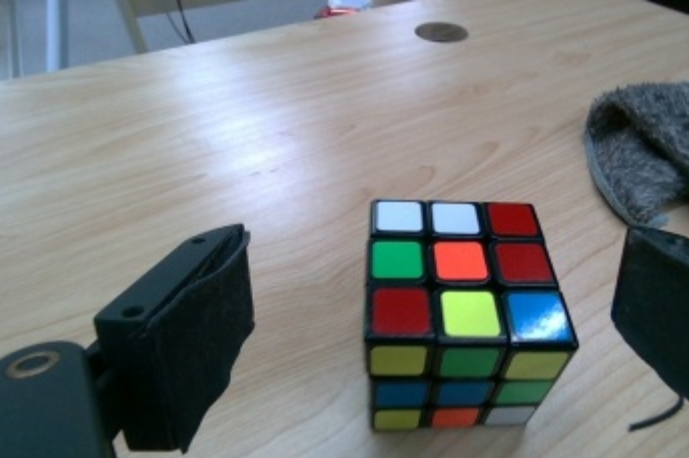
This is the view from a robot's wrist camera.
1. How far does the puzzle cube @ (459, 317) lie from the point of view of this shot?
[A] 18.8 centimeters [B] 11.6 centimeters
B
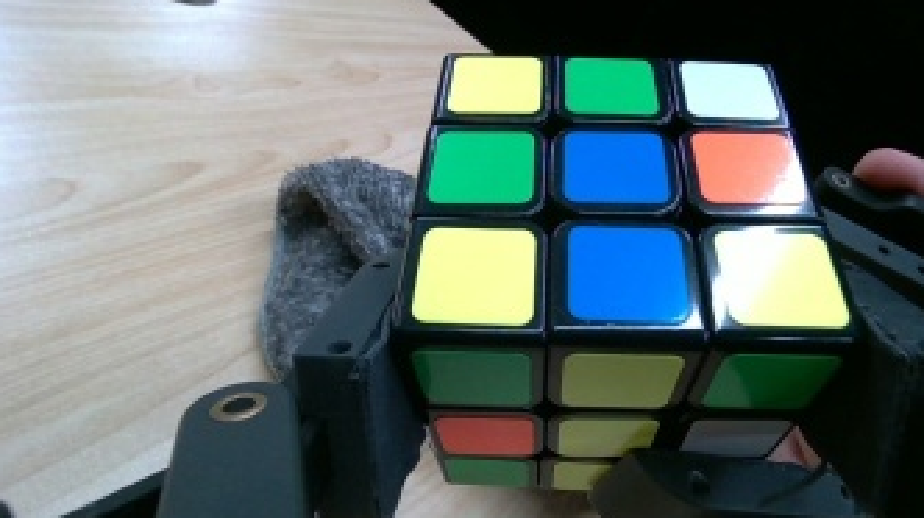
2. How far does the cube @ (619, 168) lie from the point of view of this shot?
[A] 30.2 centimeters [B] 9.1 centimeters [C] 54.9 centimeters [D] 16.6 centimeters
B
